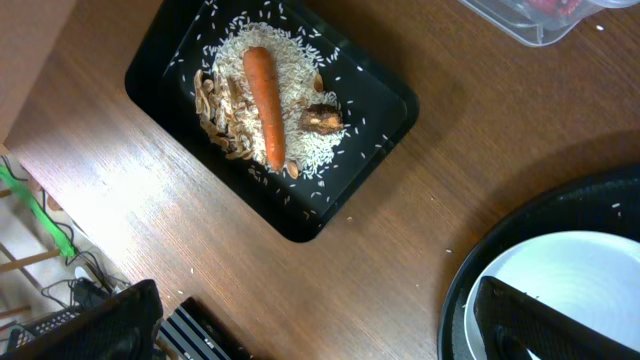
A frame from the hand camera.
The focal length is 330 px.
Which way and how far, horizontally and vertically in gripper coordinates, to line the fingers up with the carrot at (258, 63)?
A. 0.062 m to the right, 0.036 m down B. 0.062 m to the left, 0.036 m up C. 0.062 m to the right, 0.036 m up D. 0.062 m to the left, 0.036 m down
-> B.
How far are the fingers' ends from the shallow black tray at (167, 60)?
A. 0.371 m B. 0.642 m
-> A.
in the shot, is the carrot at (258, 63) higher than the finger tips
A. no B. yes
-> B.
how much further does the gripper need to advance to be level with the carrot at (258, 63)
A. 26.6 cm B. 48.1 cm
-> A.
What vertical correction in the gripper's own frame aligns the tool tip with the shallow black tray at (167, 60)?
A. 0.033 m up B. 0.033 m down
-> A.
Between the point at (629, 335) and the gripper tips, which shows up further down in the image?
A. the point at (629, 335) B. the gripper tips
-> A.
